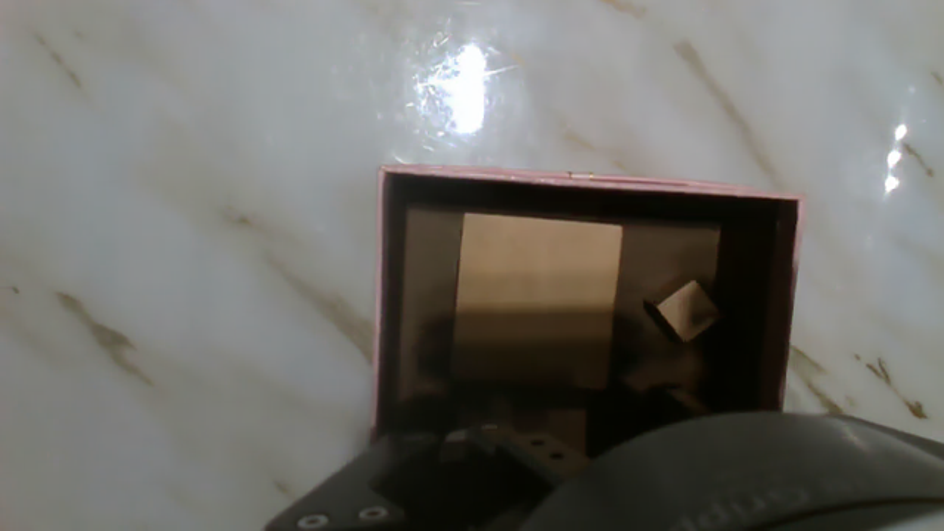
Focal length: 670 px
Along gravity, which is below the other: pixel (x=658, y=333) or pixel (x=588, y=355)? Pixel (x=658, y=333).
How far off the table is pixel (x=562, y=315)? Approx. 6.6 cm.
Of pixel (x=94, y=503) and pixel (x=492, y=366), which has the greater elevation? Pixel (x=492, y=366).
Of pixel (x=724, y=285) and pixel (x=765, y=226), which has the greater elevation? Pixel (x=765, y=226).
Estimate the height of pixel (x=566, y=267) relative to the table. Approx. 6.6 cm.
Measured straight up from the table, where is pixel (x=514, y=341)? Approx. 6.6 cm.
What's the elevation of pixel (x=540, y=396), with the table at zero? Approx. 6.4 cm.
